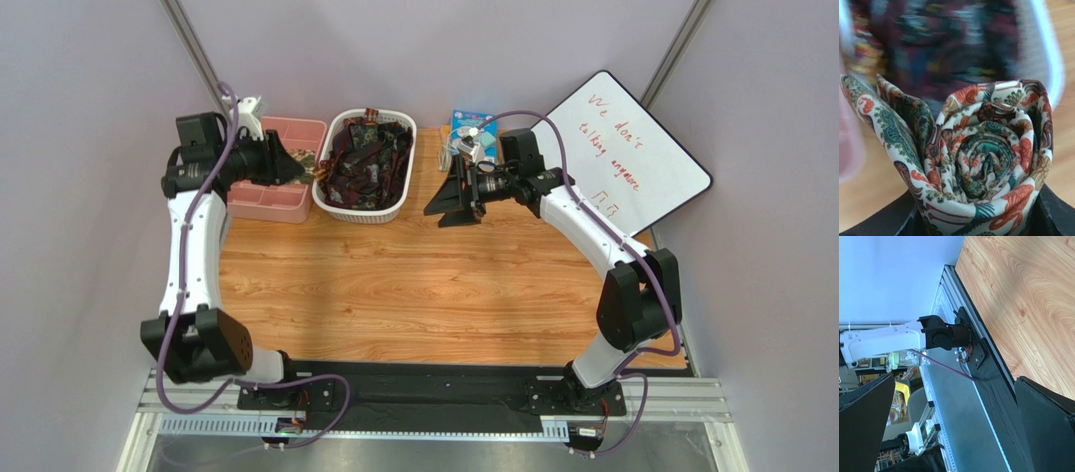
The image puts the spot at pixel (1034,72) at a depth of 41.5 centimetres.
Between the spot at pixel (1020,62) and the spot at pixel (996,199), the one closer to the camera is the spot at pixel (996,199).
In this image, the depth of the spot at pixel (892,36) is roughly 35.7 centimetres.
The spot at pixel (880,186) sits 40.9 centimetres from the camera.
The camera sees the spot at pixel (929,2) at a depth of 38.1 centimetres.
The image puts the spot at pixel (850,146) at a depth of 41.0 centimetres.
